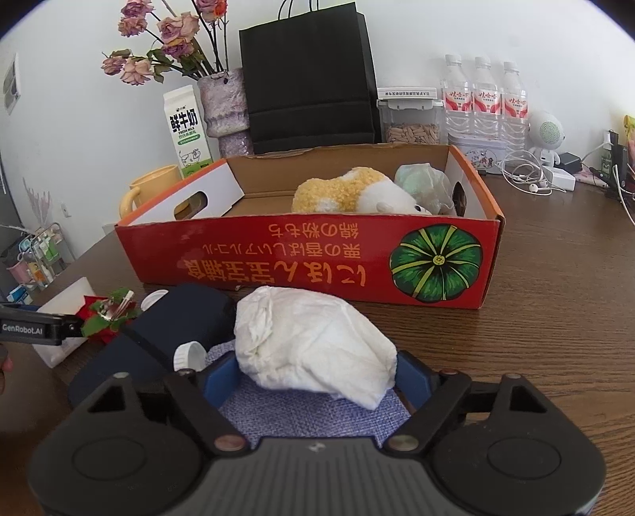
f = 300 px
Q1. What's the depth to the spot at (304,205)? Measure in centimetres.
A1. 27.3 cm

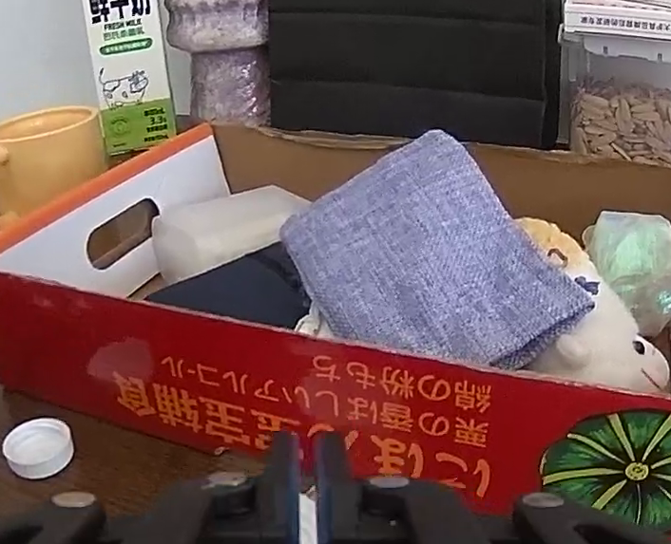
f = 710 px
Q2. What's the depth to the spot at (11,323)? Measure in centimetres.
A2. 29.1 cm

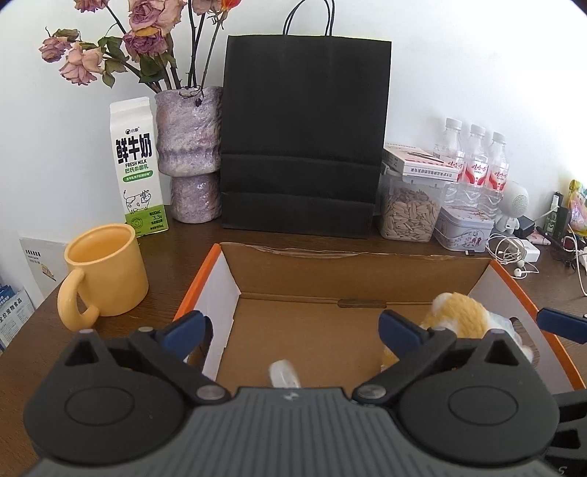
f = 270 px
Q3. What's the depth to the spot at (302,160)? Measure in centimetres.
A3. 41.0 cm

